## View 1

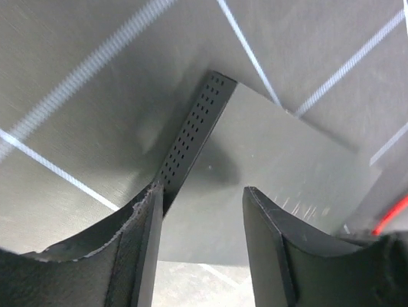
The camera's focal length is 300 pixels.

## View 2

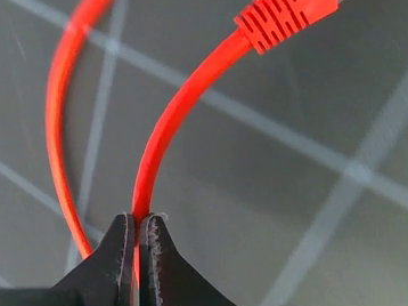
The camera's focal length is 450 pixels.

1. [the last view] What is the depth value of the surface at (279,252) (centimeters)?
18.6
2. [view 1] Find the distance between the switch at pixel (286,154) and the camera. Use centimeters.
16.5
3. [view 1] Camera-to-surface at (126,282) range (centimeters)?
8.4
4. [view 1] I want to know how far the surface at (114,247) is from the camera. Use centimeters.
7.6
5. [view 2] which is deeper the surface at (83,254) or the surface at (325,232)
surface at (83,254)
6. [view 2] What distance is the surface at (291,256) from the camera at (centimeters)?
18.4
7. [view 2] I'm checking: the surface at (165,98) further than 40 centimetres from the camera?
no
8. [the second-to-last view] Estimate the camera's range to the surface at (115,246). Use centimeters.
7.8
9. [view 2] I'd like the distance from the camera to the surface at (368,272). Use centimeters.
17.1
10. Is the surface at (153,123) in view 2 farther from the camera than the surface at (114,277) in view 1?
yes
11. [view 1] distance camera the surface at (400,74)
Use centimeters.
21.9
